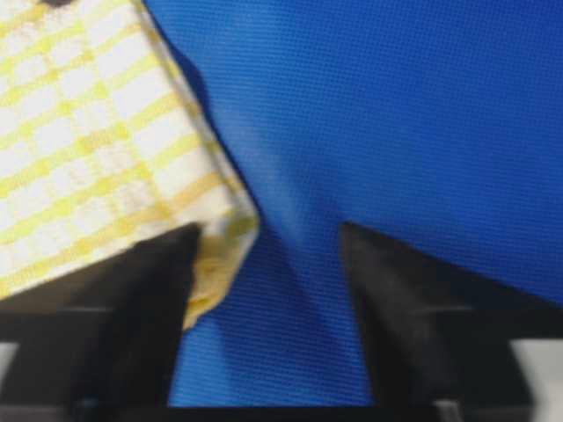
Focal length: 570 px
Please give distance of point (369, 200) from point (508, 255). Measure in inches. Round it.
2 inches
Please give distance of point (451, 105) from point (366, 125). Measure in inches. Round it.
1 inch
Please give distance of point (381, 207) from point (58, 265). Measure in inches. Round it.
4 inches
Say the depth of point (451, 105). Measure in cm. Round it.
18 centimetres
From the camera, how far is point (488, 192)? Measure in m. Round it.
0.18 metres
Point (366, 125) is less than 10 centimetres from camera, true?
no
